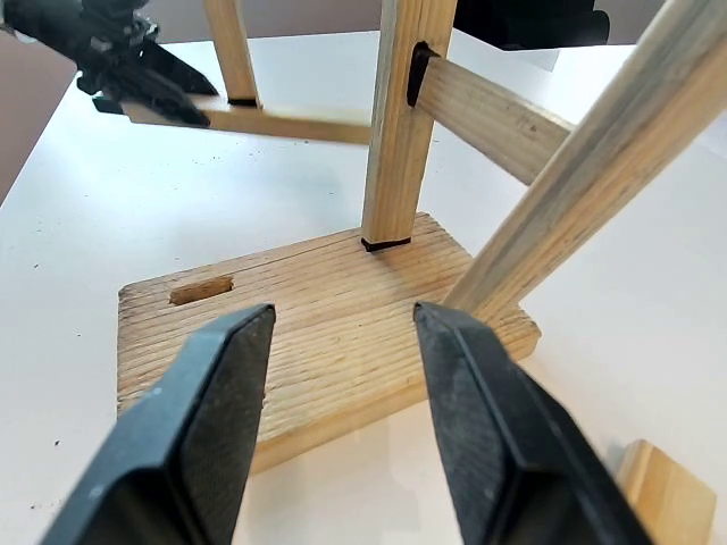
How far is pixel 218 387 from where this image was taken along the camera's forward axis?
0.218 ft

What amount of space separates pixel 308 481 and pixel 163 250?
0.215 m

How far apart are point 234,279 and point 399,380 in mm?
126

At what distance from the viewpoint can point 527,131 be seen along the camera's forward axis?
13.5 centimetres

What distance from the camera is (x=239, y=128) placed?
0.923 ft

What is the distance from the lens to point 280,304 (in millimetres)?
213

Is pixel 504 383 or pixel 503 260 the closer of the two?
pixel 504 383

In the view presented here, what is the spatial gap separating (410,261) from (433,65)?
114 mm

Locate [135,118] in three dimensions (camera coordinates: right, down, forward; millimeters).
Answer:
(-177, -139, 275)

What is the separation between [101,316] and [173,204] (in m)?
0.130

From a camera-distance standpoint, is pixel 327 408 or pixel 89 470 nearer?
pixel 89 470

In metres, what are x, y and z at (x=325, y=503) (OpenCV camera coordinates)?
(-0.015, 0.099, 0.162)

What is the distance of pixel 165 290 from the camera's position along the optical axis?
0.219 meters

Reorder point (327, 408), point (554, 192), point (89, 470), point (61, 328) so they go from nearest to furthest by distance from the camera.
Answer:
point (89, 470) → point (554, 192) → point (327, 408) → point (61, 328)

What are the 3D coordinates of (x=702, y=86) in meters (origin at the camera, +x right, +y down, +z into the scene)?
(0.086, -0.052, 0.084)

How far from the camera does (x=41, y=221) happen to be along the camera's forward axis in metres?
0.304

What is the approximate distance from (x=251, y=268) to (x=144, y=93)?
15.6 cm

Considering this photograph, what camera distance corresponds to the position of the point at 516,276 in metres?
0.145

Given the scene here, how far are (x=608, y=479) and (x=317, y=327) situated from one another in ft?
0.534

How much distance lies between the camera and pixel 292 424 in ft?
0.533

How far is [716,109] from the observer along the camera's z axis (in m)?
0.091

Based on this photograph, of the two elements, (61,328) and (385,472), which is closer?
(385,472)

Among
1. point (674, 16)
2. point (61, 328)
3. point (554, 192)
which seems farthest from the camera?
point (61, 328)
